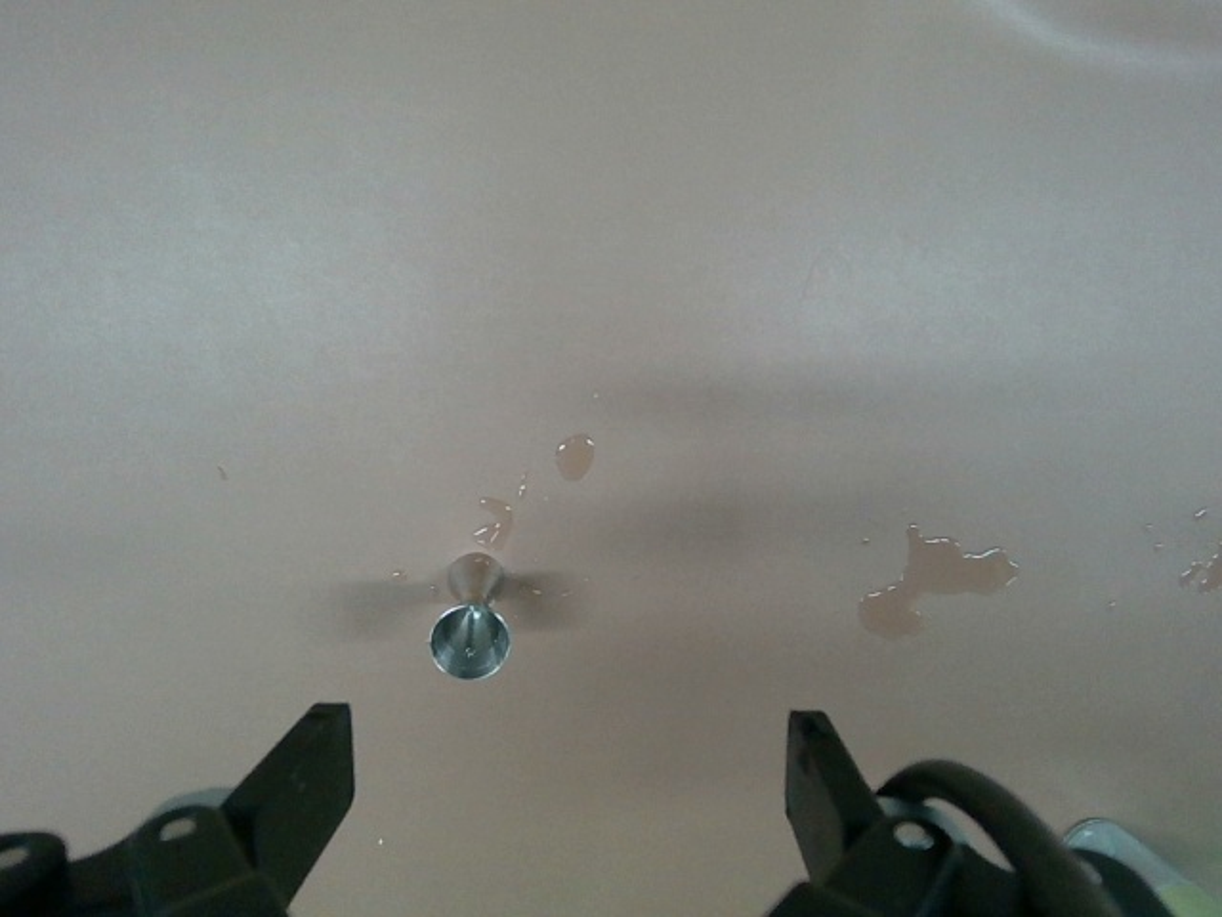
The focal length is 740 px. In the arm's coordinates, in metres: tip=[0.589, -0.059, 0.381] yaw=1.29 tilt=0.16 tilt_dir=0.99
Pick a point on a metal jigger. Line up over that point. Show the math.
Metal jigger: at (468, 640)
Spot straight below the gripper: (520, 480)
Error right in the image ≈ -0.038 m
Error up in the image ≈ -0.083 m
Image right, in the arm's axes = (cos(yaw), sin(yaw)) = (cos(1.29), sin(1.29)) = (0.277, 0.961)
Image up, in the arm's axes = (-sin(yaw), cos(yaw)) = (-0.961, 0.277)
Move = error right * image right + error up * image up = -0.038 * (0.277, 0.961) + (-0.083) * (-0.961, 0.277) = (0.069, -0.060) m
Goal = tip + move = (0.589, -0.059) + (0.069, -0.060) = (0.658, -0.119) m
Length of the move = sqrt(0.069^2 + (-0.060)^2) = 0.091 m
Lined up before the move (within 0.02 m)? 0.091 >= 0.02, so no
